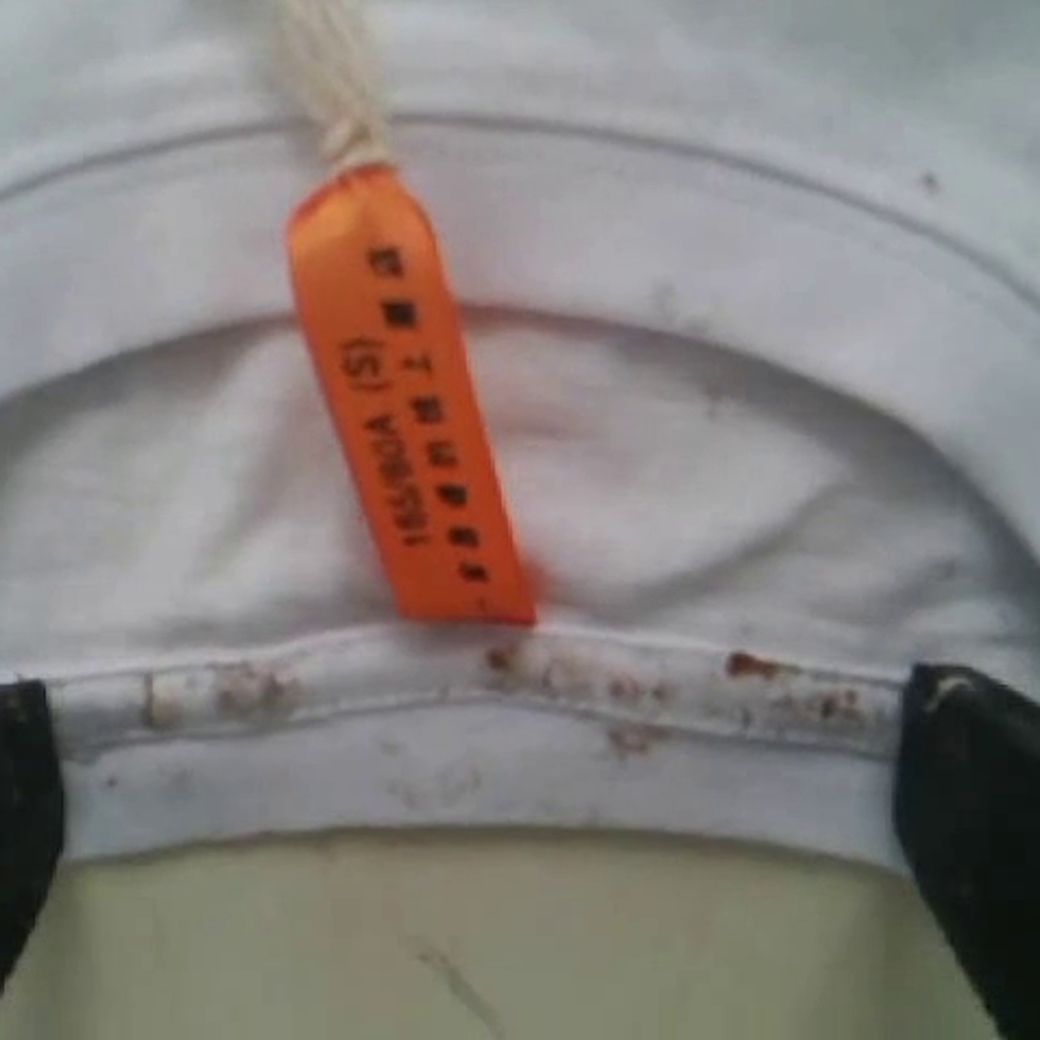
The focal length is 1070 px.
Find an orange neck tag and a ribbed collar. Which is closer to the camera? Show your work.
Orange neck tag: pixel (408, 395), depth ~ 9.4 cm
Ribbed collar: pixel (491, 738), depth ~ 12.1 cm
Depths: 9.4 < 12.1
Answer: orange neck tag
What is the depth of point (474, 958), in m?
0.135
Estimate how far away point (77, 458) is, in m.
0.111
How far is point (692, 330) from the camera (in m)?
0.106
